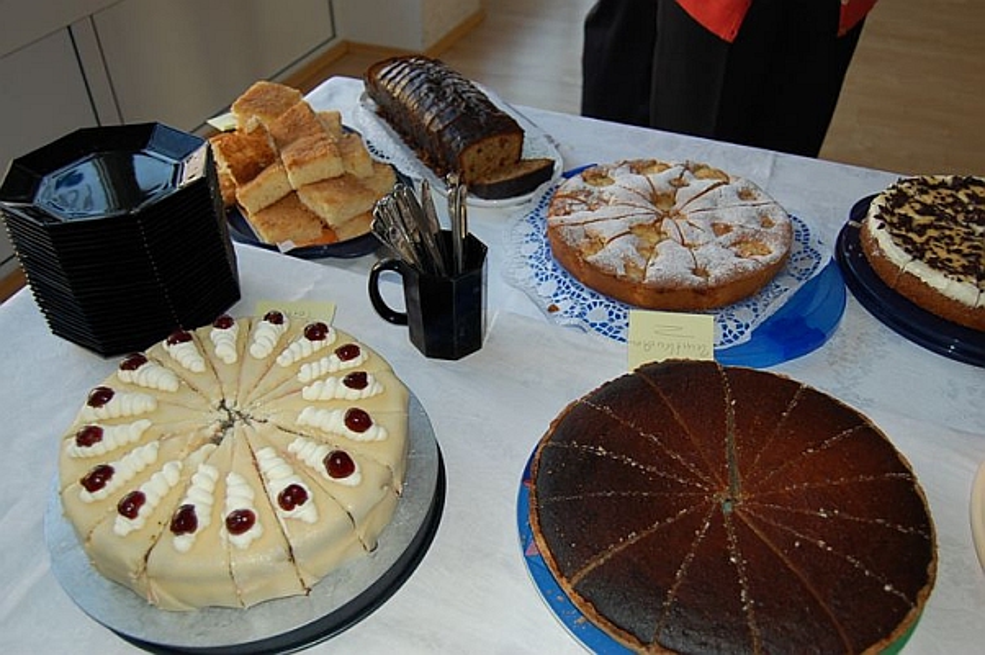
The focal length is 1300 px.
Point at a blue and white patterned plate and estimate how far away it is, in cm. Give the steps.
Pixel: (730, 321)
Opposite edges: (508, 272), (838, 315)
Size in the image = √((838 - 508)² + (315 - 272)²) = 333 px
Physical size ≈ 31.9 cm
Distance from the camera = focal length · physical size / size in the image = 1300 · 31.9 / 333 = 124.5 cm
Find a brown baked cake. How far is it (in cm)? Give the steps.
Pixel: (668, 234)
Opposite edges: (547, 221), (789, 248)
Size in the image = √((789 - 547)² + (248 - 221)²) = 244 px
Physical size ≈ 24.2 cm
Distance from the camera = focal length · physical size / size in the image = 1300 · 24.2 / 244 = 128.9 cm
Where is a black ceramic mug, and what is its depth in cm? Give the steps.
Pixel: (439, 302)
Opposite edges: (370, 279), (485, 318)
Size in the image = √((485 - 370)² + (318 - 279)²) = 121 px
Physical size ≈ 10.7 cm
Distance from the camera = focal length · physical size / size in the image = 1300 · 10.7 / 121 = 115.0 cm
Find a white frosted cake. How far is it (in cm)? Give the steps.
Pixel: (236, 462)
Opposite edges: (66, 514), (406, 406)
Size in the image = √((406 - 66)² + (514 - 406)²) = 357 px
Physical size ≈ 26.8 cm
Distance from the camera = focal length · physical size / size in the image = 1300 · 26.8 / 357 = 97.6 cm
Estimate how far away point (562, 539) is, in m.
0.976
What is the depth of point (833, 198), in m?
1.426
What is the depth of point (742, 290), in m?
1.228
